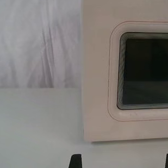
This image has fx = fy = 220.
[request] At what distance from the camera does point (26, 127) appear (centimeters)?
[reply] Point (26, 127) sits about 45.5 cm away.
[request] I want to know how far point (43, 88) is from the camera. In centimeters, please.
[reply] Close to 72.0 cm.
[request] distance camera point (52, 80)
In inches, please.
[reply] It's 28.2 in away.
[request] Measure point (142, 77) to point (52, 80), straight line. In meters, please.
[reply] Looks like 0.427 m.
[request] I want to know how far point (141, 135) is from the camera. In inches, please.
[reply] 14.5 in, roughly.
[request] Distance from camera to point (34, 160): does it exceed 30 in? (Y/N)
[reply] N
